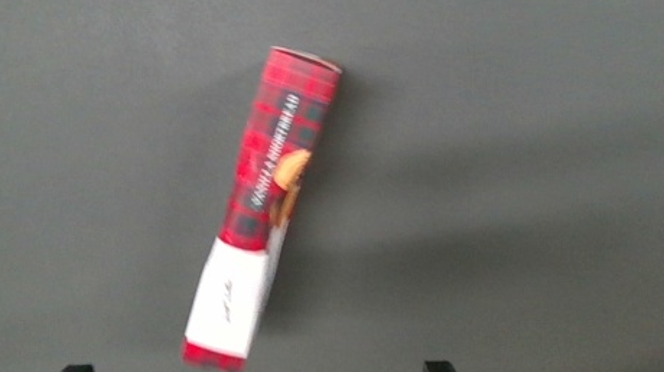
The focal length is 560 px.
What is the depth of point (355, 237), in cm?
44.3
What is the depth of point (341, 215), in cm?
43.9
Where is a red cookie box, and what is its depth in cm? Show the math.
Location: (273, 180)
Edge pixels: (211, 367), (307, 55)
Apparent size = sqrt((307 - 211)**2 + (367 - 55)**2) = 326 px
Actual size ~ 20.6 cm
Depth = focal length * actual size / apparent size = 560 * 20.6 / 326 = 35.4 cm
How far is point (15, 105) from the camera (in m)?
0.43
